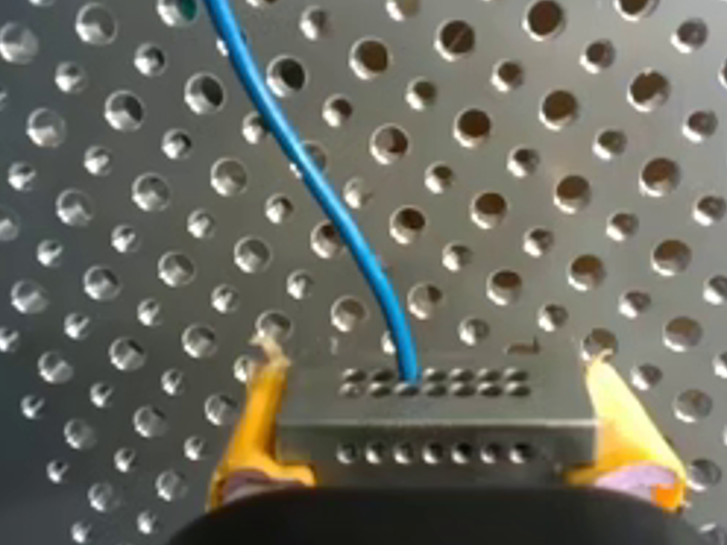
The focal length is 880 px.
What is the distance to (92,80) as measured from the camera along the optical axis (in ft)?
0.699

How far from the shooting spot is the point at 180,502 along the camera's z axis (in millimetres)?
250

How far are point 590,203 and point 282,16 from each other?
0.083 m

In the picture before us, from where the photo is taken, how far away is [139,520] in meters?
0.254

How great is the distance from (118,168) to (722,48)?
5.65 inches

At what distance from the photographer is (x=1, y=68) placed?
0.705ft

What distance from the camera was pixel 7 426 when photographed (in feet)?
0.815

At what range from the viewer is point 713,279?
0.695ft

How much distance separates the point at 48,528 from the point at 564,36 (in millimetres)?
194

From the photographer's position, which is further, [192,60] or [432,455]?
[192,60]

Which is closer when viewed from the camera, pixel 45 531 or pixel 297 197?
pixel 297 197

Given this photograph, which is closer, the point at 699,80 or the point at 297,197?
the point at 699,80

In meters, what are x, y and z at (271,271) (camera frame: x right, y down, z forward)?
(-0.023, 0.000, 0.223)

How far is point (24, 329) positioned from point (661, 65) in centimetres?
17.2

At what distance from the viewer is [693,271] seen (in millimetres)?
209

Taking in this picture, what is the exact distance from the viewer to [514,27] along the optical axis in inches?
7.71

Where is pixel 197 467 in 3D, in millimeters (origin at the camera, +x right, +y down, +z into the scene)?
(-45, 53, 245)

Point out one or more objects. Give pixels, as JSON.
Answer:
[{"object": "small grey connector", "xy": [435, 435]}, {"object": "blue cable", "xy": [294, 147]}]
